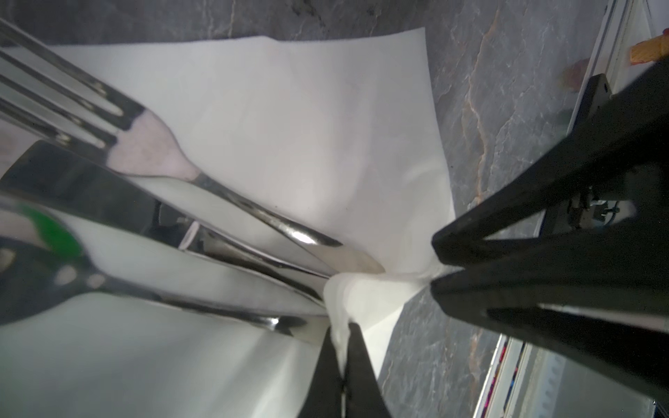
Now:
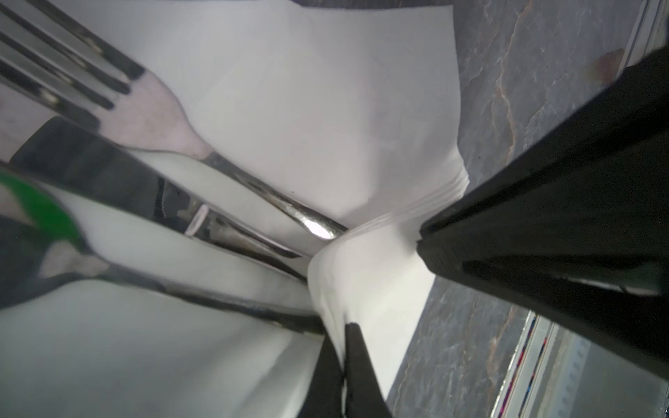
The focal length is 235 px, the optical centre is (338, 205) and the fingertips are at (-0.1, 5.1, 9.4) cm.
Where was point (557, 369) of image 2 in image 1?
[539, 363]
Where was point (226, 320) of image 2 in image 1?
[216, 324]
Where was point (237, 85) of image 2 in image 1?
[223, 114]
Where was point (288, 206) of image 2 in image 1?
[273, 219]
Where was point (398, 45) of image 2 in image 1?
[373, 70]
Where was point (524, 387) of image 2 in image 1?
[507, 381]
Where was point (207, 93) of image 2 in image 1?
[196, 124]
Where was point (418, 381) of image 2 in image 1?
[401, 378]
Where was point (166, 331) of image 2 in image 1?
[162, 336]
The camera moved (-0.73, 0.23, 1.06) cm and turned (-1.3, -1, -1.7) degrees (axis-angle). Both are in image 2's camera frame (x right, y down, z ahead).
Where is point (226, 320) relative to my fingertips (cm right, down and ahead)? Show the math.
In image 1: (216, 324)
Lens distortion: small
With the camera's turn undone = (216, 324) rotated by (1.3, 1, 1.7) degrees = (219, 313)
Shift in x = 219 - 226 = -7 px, too small to triangulate
Depth by eye: about 8.4 cm
Right of the camera: about -4.0 cm
Down from the camera: about 3.9 cm
Offset = (right, down, depth) - fingertips = (-4.0, 3.9, 8.4) - (-0.1, 5.1, 9.4) = (-3.9, -1.2, -1.0) cm
Would closing now pinch that exact spot? maybe
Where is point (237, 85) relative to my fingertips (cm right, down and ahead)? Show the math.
In image 1: (223, 114)
Lens distortion: small
With the camera's turn undone = (223, 114) rotated by (1.3, 1, 1.7) degrees = (230, 105)
Shift in y = 105 - 85 = 20 px
Pixels from centre = 105 - 205 = -100 px
Depth = (focal length * move down - pixels from centre * move ahead) / shift = (235 * 0.23 - (-100) * 1.06) / 20 = (54.05 - (-106)) / 20 = 160.05 / 20 = 8.0 cm
Right of the camera: about -3.4 cm
Down from the camera: about -3.8 cm
Offset = (right, down, depth) - fingertips = (-3.4, -3.8, 8.0) - (-0.1, 5.1, 9.4) = (-3.3, -8.9, -1.4) cm
Would closing now pinch that exact spot? no
